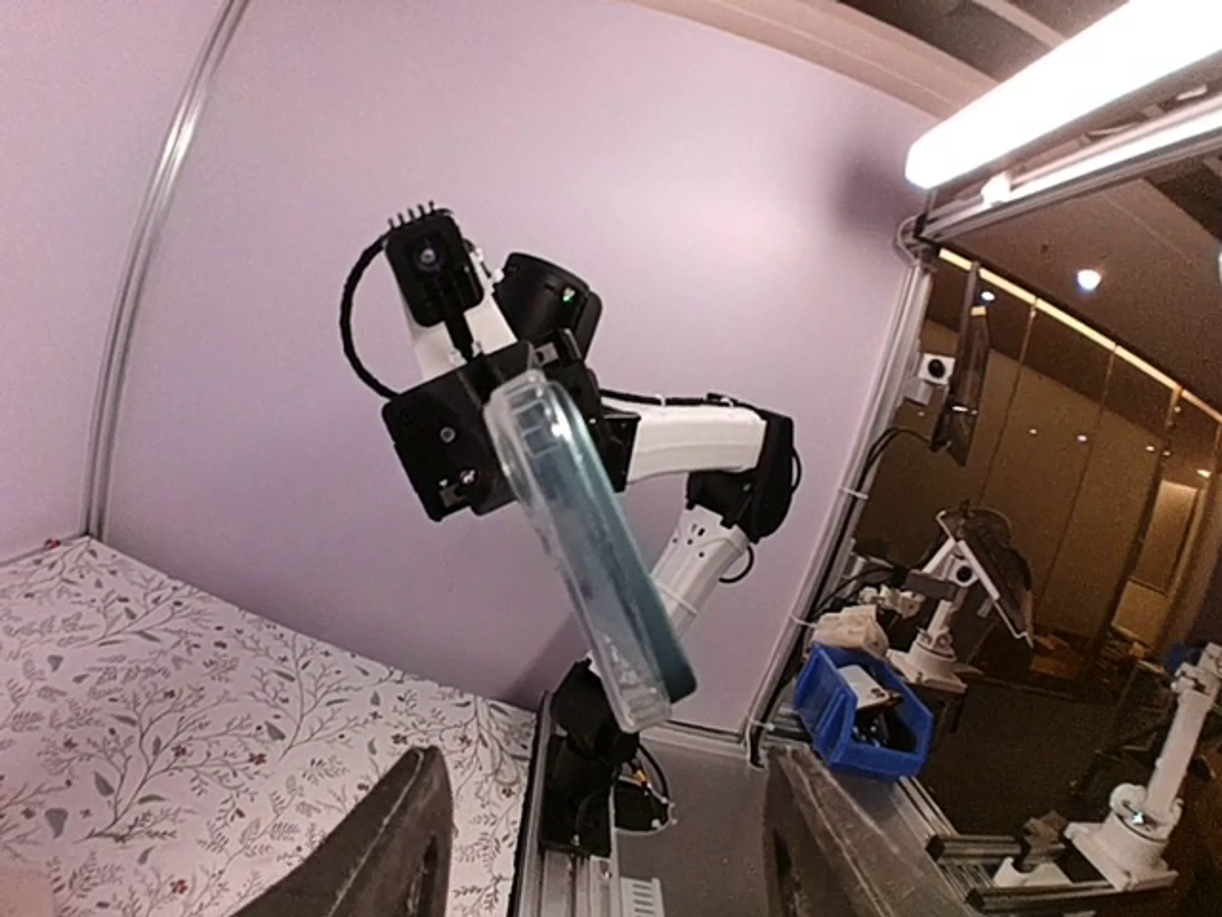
[request] Compute the depth of the phone case in camera coordinates. Don't use digits.
[reply] twelve centimetres
[request] Measure the phone case for me, longest side. Don't use digits.
[reply] seven centimetres
[request] What's the distance from my viewpoint to the blue bin? Don't use digits.
[reply] eighty-three centimetres
